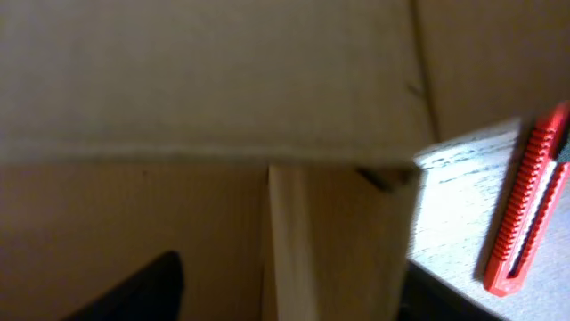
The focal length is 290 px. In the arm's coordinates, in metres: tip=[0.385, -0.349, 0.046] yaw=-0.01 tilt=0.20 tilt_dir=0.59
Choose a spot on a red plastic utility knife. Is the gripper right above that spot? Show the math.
Red plastic utility knife: pixel (543, 174)
Where the gripper would land: (267, 196)
Gap right in the image ~ 0.152 m
Gap up in the image ~ 0.007 m
Image right, in the arm's axes = (cos(yaw), sin(yaw)) = (cos(-0.01), sin(-0.01)) = (1.000, -0.010)
Image up, in the arm's axes = (-sin(yaw), cos(yaw)) = (0.010, 1.000)
Move = gap right * image right + gap up * image up = 0.152 * (1.000, -0.010) + 0.007 * (0.010, 1.000) = (0.152, 0.005) m
New position = tip + move = (0.385, -0.349) + (0.152, 0.005) = (0.537, -0.344) m
Length of the move = sqrt(0.152**2 + 0.005**2) = 0.152 m
Lined up (within 0.02 m)? 0.152 >= 0.02, so no
